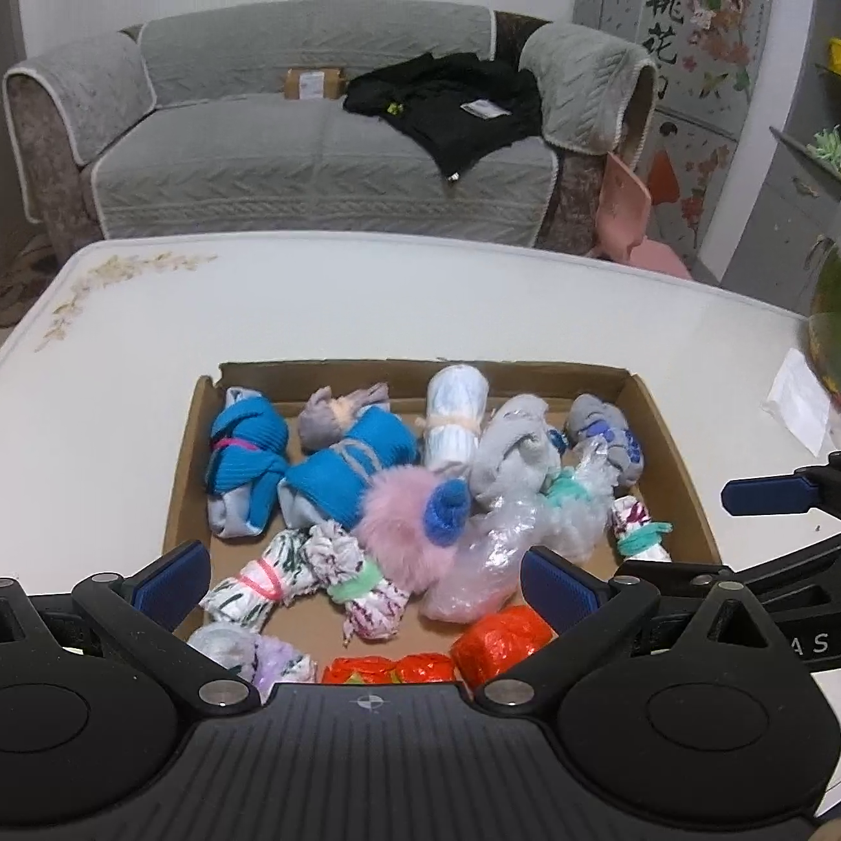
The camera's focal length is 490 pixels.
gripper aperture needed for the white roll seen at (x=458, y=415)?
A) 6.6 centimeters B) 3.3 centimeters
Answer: B
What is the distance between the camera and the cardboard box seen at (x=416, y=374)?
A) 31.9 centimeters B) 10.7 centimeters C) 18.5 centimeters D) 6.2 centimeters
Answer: A
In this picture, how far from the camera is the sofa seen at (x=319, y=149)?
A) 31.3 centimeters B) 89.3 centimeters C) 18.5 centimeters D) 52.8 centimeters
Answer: B
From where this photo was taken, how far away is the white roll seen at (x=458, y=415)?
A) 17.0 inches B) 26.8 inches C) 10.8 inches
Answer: C
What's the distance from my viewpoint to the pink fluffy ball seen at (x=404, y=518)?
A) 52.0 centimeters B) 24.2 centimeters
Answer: B
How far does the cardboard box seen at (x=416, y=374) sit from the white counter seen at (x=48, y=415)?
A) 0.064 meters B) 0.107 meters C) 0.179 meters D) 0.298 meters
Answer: D
